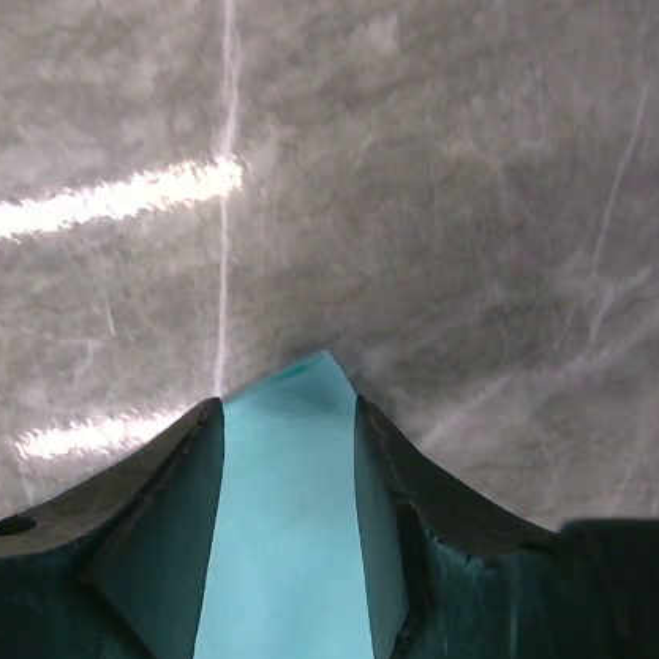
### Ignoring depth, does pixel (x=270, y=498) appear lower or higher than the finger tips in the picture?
lower

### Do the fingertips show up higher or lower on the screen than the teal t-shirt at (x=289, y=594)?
higher

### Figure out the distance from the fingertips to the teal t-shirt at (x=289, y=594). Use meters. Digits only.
0.077

